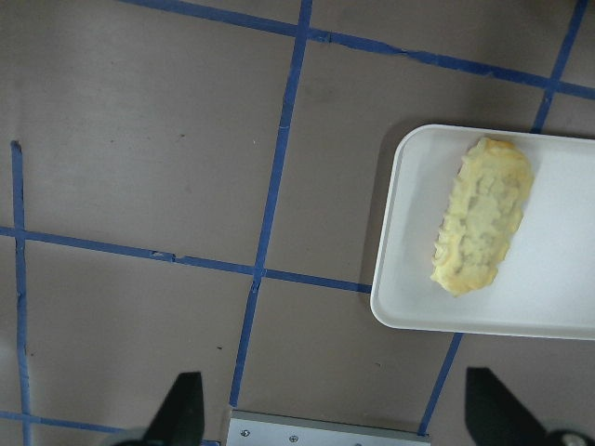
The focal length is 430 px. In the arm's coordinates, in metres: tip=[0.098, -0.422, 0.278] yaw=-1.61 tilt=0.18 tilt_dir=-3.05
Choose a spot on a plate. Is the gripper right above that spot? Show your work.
Plate: at (540, 295)
Spot straight below the gripper: (304, 199)
Gap right in the image ≈ 0.259 m
Gap up in the image ≈ -0.116 m
Image right, in the arm's axes = (cos(yaw), sin(yaw)) = (cos(-1.61), sin(-1.61)) = (-0.039, -0.999)
Image up, in the arm's axes = (-sin(yaw), cos(yaw)) = (0.999, -0.039)
Move = gap right × image right + gap up × image up = 0.259 × (-0.039, -0.999) + (-0.116) × (0.999, -0.039) = (-0.126, -0.254) m
Target = tip + move = (0.098, -0.422) + (-0.126, -0.254) = (-0.028, -0.676) m
Distance to move = √((-0.126)² + (-0.254)²) = 0.284 m
Lined up (within 0.02 m)? 0.284 ≥ 0.02, so no
